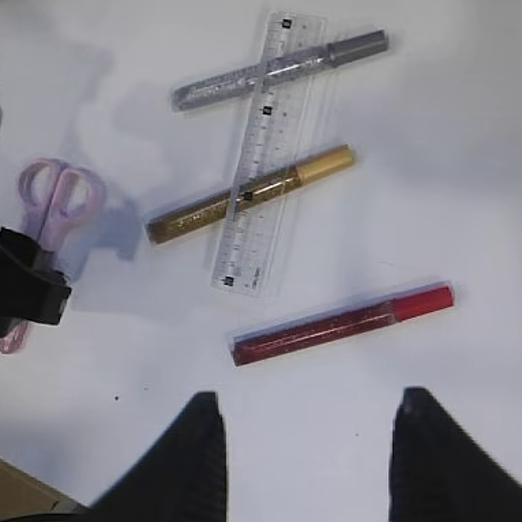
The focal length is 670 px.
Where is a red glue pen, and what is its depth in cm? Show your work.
Position in the image: (342, 322)
Opposite edges: (230, 353), (452, 293)
Size in the image = √((452 − 230)² + (353 − 293)²) = 230 px
Physical size ≈ 13.1 cm
Depth = focal length × physical size ÷ size in the image = 670 × 13.1 ÷ 230 = 38.2 cm
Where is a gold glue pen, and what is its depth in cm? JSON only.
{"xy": [247, 194], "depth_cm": 38.6}
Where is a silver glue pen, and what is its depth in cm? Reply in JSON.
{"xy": [282, 67], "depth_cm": 38.5}
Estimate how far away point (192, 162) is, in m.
0.406
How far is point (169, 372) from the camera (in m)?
0.405
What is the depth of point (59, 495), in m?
0.428
